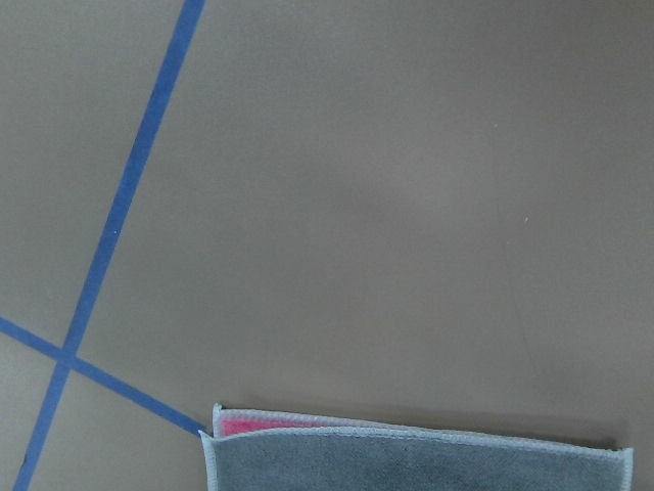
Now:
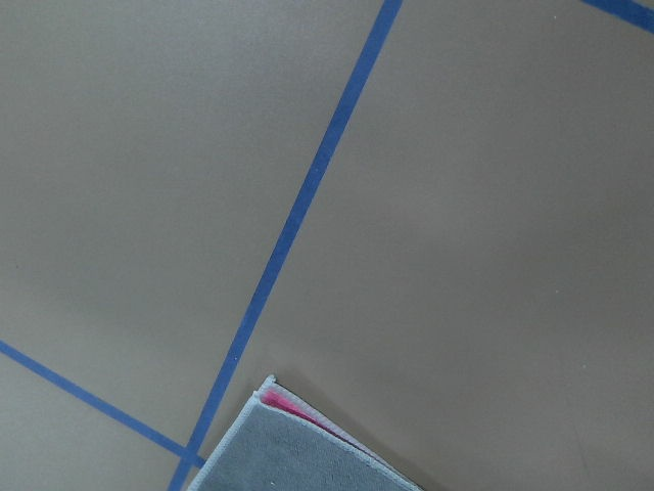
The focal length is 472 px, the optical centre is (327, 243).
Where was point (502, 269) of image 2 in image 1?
[432, 101]
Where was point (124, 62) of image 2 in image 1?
out of view
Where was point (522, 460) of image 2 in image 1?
[455, 340]
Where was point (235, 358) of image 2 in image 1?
[115, 233]
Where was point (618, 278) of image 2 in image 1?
[568, 107]
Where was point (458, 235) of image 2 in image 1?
[379, 58]
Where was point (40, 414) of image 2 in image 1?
out of view
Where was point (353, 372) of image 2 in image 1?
[257, 243]
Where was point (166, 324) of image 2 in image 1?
[27, 193]
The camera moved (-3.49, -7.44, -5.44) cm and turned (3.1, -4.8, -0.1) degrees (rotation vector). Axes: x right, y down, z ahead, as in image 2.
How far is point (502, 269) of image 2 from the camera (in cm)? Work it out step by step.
Match in image 1: (432, 101)
Lens distortion: small
Without the rotation = (432, 101) rotated by (-3.1, 4.8, 0.1) degrees = (473, 126)
Shift in y = 126 - 269 = -143 px
Pixels from centre = 126 - 243 = -117 px
Depth = (focal length * move down - pixels from centre * move ahead) / shift = (472 * (-7.44) - (-117) * (-5.44)) / (-143) = (-3511.68 - 636.48) / (-143) = -4148.16 / (-143) = 29.0 cm
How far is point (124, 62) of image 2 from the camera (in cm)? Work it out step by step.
Match in image 1: out of view, so can't triangulate
Estimated depth ~ 31.5 cm
